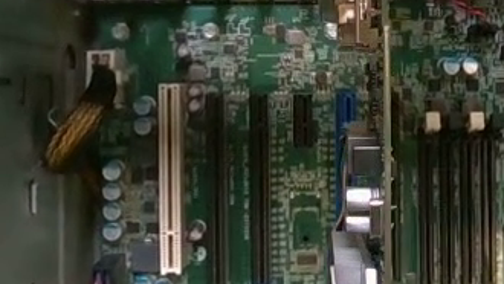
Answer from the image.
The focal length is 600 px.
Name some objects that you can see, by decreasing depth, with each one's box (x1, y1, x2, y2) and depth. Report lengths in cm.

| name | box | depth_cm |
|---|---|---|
| black RAM slot | [292, 93, 316, 148] | 28.0 |
| white PCI slot | [157, 84, 185, 275] | 27.2 |

